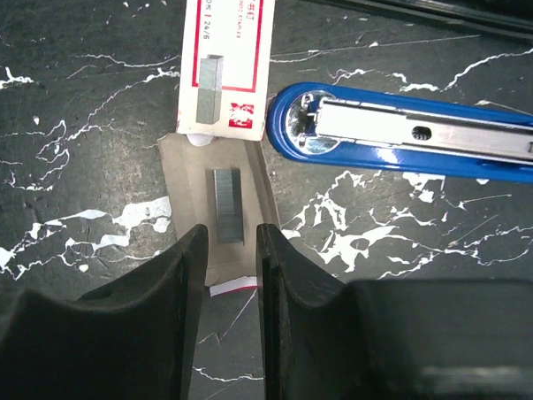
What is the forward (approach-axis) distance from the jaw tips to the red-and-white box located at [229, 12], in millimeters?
about 64 millimeters
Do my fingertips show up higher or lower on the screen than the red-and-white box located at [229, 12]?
lower
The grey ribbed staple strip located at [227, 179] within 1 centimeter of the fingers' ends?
no
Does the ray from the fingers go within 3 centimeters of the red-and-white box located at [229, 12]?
no
